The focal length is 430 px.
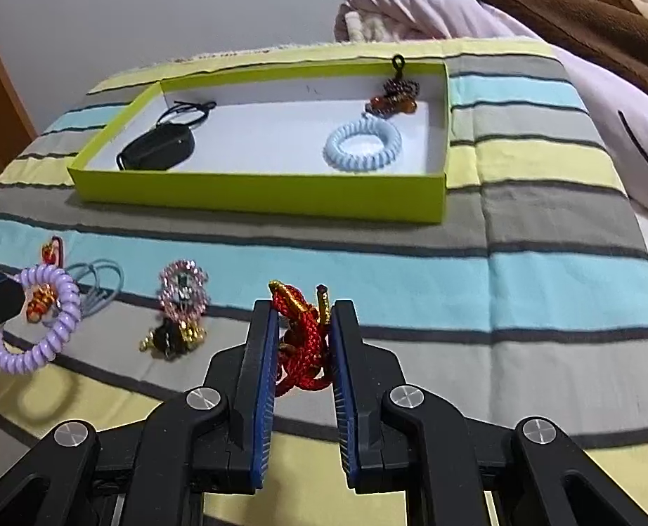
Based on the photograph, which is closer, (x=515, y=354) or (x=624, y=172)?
(x=515, y=354)

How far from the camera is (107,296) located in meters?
0.240

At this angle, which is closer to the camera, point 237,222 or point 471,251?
point 471,251

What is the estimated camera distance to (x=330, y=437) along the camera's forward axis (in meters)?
0.170

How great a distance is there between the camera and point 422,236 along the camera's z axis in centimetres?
23.5

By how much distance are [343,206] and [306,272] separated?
0.044 metres

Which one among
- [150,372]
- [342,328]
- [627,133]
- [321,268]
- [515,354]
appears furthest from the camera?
[627,133]

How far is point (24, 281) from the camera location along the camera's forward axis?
0.167 metres

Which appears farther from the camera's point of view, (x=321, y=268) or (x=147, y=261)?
(x=147, y=261)

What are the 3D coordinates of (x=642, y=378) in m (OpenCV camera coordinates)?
(0.143, 0.057, 0.152)

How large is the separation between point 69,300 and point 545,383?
0.203 meters

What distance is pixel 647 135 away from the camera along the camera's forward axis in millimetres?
318

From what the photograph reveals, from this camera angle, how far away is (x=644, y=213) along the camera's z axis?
344 mm

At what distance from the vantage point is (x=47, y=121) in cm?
120.1

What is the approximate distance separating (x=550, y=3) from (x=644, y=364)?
56.5cm

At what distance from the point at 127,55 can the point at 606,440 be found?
1440 mm

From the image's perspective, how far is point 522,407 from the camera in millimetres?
161

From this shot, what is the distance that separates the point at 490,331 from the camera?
0.188 meters

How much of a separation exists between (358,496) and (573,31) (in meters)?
0.619

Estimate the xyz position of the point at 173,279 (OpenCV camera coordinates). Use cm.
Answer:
(-8.3, 1.1, 23.2)

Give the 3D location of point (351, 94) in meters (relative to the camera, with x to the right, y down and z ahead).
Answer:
(0.024, -0.141, 0.344)

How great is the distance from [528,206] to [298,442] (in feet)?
0.579

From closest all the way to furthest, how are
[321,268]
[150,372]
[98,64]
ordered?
[150,372] → [321,268] → [98,64]
